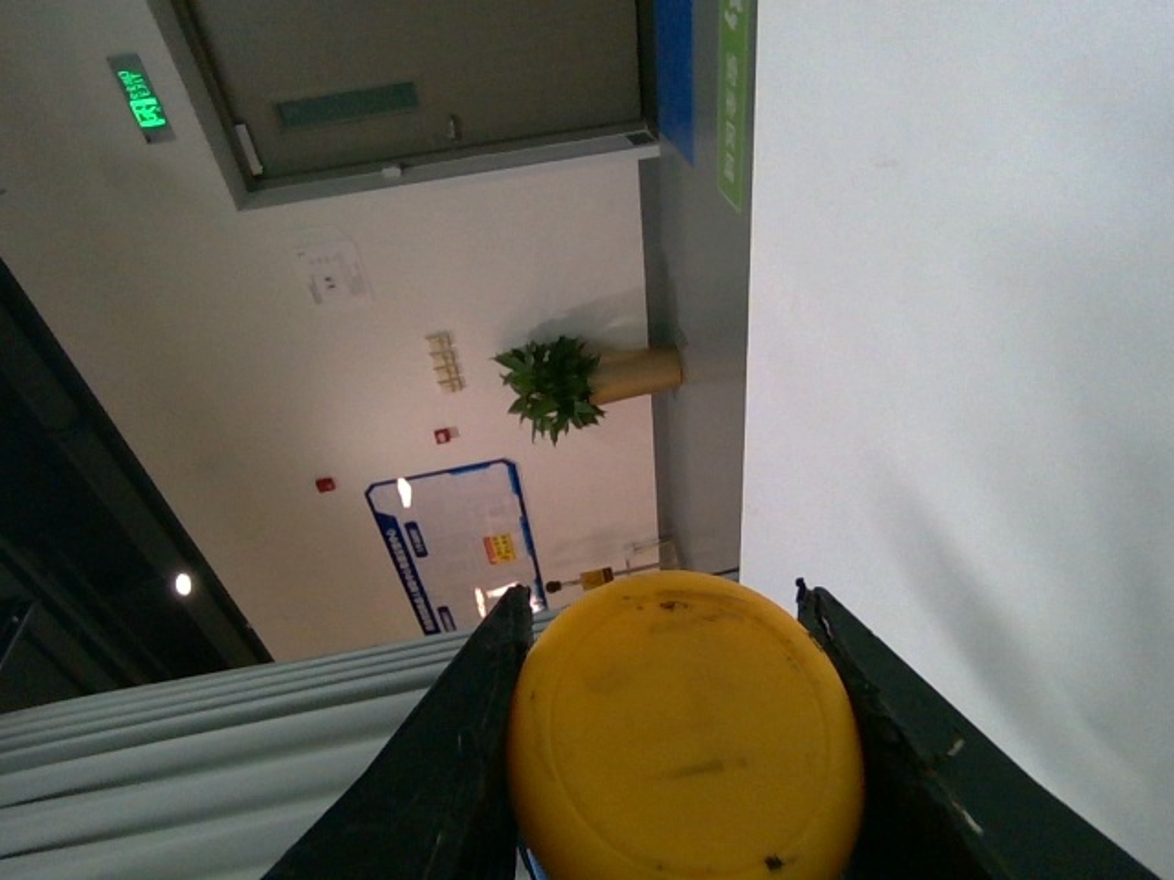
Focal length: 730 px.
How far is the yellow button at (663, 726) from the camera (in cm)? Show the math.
Real size ≈ 3.5 cm
Endpoints: (510, 726), (853, 726)
Size in pixels = 853 - 510 = 343 px
Distance = focal length × real size / size in pixels = 730 × 3.5 / 343 = 7.4 cm
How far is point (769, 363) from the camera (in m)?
0.412
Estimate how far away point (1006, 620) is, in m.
0.237
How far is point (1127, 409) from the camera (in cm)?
17.2
